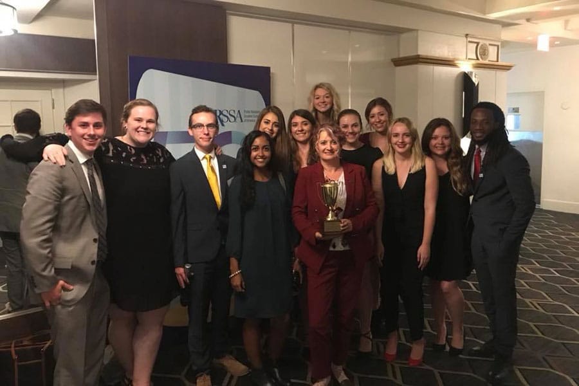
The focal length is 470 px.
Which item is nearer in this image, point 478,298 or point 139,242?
point 139,242

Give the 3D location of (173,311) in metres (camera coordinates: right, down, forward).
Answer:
(-0.82, 0.83, 3.34)

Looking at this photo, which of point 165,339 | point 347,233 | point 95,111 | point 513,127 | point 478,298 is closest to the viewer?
point 95,111

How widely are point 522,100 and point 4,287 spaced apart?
8.90 m

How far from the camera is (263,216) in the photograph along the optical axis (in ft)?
8.34

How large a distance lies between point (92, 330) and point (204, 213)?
787 millimetres

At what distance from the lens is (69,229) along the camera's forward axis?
2090 mm

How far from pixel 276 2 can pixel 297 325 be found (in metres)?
2.84

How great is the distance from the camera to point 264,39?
4504 millimetres

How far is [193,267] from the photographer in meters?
2.57

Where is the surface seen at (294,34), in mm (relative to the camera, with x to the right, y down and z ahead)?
(48, -1579, 4727)

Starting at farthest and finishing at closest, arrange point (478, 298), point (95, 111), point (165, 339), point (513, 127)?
point (513, 127) → point (478, 298) → point (165, 339) → point (95, 111)

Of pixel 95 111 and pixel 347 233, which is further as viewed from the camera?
pixel 347 233

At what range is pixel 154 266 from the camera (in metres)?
2.41

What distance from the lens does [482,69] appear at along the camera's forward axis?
6262mm

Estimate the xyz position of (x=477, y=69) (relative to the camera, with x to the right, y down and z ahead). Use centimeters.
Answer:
(246, -161, 621)

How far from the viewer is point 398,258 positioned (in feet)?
9.46

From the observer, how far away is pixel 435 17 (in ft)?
18.5

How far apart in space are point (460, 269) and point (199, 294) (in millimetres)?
1589

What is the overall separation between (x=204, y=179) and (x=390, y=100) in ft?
12.3

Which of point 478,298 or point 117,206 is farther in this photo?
point 478,298

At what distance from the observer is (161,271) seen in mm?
2434

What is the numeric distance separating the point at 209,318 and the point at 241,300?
40.0 inches
